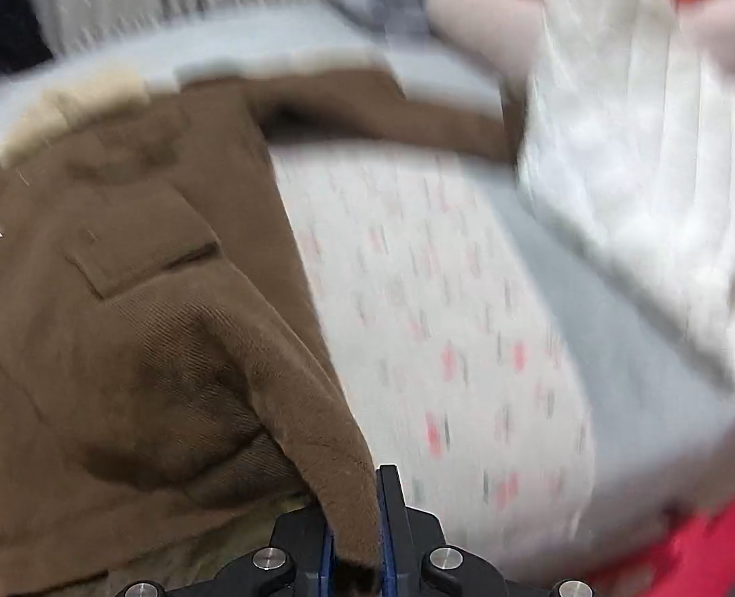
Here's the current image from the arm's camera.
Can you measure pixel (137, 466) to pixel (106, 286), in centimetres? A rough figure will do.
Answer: 11 cm
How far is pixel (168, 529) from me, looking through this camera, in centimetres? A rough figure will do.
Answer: 14 cm
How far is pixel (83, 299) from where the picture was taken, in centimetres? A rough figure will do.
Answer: 20 cm
